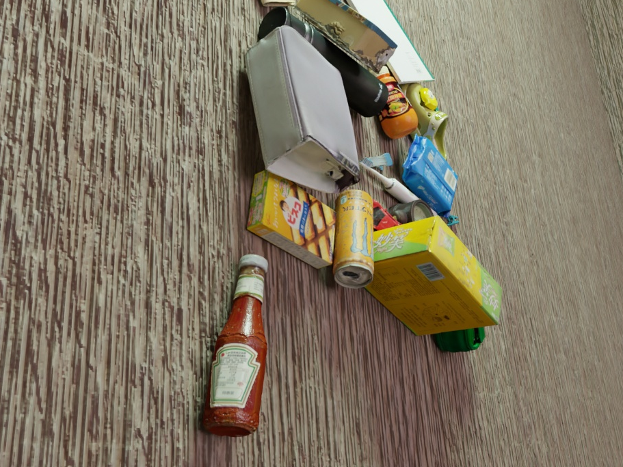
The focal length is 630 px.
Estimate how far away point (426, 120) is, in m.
1.200
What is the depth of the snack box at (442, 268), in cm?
97.5
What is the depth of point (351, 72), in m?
0.962
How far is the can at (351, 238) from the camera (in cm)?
91.6
